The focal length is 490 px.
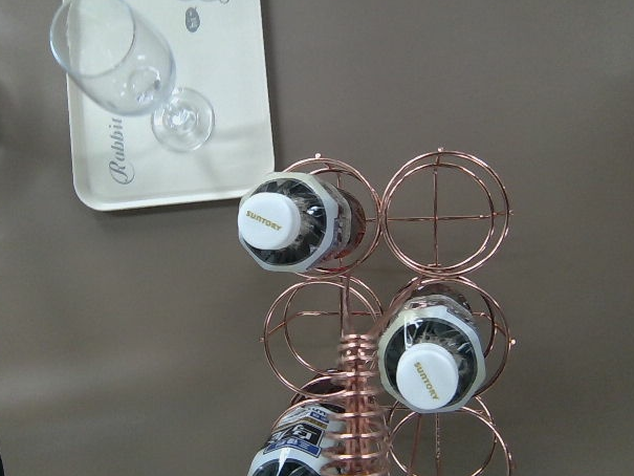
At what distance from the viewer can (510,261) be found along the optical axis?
0.520 meters

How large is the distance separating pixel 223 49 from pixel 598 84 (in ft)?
1.348

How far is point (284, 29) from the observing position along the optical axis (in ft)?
1.790

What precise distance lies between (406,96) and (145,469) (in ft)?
1.622

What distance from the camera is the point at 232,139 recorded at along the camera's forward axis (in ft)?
1.770

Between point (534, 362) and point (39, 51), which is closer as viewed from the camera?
point (534, 362)

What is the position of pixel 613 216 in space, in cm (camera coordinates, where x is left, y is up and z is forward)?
(-31.6, 2.3, 51.6)

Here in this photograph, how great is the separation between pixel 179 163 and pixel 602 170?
0.457 metres

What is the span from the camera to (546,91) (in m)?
0.527

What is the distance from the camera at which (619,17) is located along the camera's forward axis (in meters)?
0.527

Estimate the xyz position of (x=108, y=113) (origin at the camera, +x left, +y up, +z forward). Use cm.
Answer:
(23.3, 13.9, 54.9)

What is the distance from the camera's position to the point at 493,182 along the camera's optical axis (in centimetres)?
52.6

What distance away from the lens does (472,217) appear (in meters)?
0.523

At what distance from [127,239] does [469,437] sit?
0.428 m

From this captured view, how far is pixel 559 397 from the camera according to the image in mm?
509

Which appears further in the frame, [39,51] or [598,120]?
[39,51]

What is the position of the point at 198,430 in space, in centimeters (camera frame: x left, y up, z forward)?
(12.8, -20.8, 52.6)

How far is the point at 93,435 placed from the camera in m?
0.531

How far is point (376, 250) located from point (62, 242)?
349mm

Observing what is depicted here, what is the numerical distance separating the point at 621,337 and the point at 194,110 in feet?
1.708
